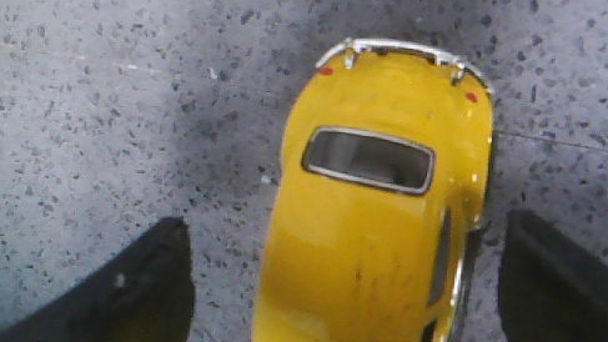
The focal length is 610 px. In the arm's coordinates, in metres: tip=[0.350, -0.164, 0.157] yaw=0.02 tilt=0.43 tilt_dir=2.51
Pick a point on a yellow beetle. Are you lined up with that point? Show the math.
Yellow beetle: at (387, 144)
Where the gripper would land: (340, 286)
Error right in the image ≈ 0.005 m
Error up in the image ≈ 0.026 m
Image right, in the arm's axes = (cos(yaw), sin(yaw)) = (cos(0.02), sin(0.02)) = (1.000, 0.020)
Image up, in the arm's axes = (-sin(yaw), cos(yaw)) = (-0.020, 1.000)
Move = error right * image right + error up * image up = 0.005 * (1.000, 0.020) + 0.026 * (-0.020, 1.000) = (0.004, 0.026) m
Goal = tip + move = (0.350, -0.164) + (0.004, 0.026) = (0.354, -0.138) m
Distance to move = sqrt(0.004^2 + 0.026^2) = 0.026 m
Lined up (within 0.02 m)? 0.026 >= 0.02, so no
